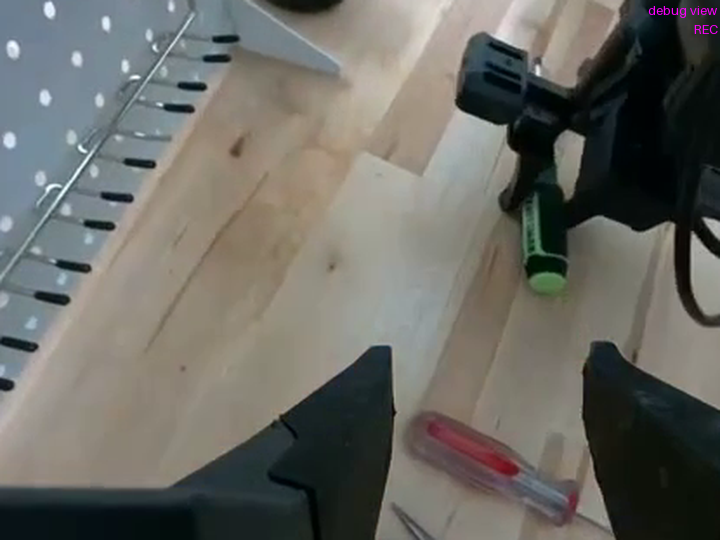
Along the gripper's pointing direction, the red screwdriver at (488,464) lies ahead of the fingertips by 6 inches.
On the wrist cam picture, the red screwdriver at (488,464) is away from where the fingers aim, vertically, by 5 inches down.
